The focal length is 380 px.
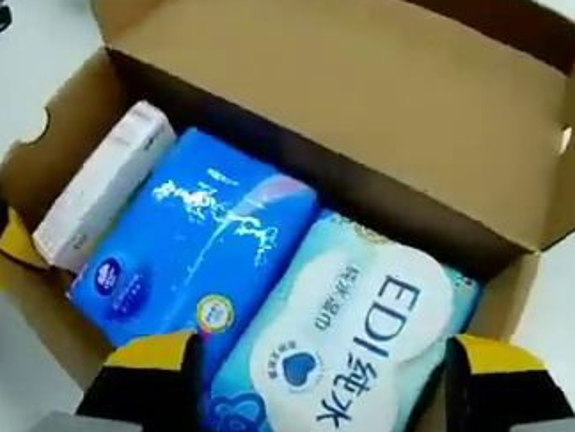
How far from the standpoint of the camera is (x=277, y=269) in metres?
0.186

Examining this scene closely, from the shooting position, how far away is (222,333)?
0.571 ft

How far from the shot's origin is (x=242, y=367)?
6.52 inches

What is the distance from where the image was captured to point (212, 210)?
198mm

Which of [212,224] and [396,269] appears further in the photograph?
[212,224]

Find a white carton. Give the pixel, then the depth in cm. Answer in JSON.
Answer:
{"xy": [103, 182], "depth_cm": 21.0}

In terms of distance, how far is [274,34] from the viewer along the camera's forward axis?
0.214 meters

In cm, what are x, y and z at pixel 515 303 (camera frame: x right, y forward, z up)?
(9.1, 12.9, -3.8)

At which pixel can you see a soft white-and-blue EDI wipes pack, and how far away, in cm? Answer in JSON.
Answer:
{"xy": [343, 360], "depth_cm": 15.7}

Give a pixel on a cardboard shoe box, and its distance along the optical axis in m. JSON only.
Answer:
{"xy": [549, 155], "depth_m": 0.161}

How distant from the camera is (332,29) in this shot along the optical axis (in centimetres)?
21.3

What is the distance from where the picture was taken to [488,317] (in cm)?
14.4

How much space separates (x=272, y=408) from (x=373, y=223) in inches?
4.23

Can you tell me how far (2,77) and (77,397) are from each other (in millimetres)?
433

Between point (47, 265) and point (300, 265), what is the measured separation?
0.182 meters

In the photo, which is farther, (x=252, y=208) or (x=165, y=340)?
(x=252, y=208)

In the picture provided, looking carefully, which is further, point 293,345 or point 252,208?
point 252,208

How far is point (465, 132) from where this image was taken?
169 millimetres

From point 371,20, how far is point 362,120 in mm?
91

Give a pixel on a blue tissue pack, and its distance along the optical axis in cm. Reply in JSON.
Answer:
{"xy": [185, 244], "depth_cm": 19.2}

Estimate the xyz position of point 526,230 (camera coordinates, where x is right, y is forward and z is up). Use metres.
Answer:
(0.104, 0.142, -0.009)
